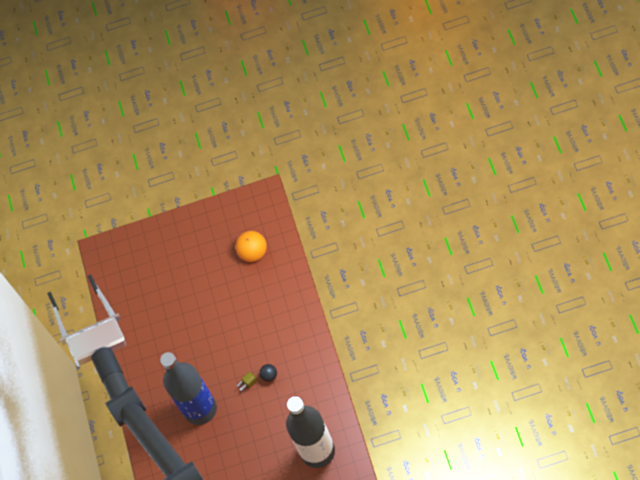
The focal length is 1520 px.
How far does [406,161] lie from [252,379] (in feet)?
3.84

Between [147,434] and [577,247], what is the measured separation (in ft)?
5.24

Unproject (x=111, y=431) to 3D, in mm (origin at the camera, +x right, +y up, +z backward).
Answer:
(-561, -515, -4085)

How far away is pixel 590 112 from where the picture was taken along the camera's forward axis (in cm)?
428.9

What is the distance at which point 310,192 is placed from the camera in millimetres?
4313

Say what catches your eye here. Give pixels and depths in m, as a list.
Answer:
- ball [268, 372]: 3.333 m

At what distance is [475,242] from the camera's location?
416.7cm

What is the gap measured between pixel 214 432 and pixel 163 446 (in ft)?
1.38

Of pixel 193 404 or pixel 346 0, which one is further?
pixel 346 0

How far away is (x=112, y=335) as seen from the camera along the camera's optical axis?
313.6 cm

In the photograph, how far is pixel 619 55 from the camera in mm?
4356

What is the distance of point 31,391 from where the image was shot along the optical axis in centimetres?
356.0

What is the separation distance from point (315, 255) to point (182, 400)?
1.10 meters

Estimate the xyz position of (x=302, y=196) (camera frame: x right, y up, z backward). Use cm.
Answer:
(-5.0, 12.4, -431.1)

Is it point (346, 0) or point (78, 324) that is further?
point (346, 0)

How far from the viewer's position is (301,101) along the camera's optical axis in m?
4.45

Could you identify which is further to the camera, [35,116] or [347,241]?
[35,116]

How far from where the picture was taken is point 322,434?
3.12 metres
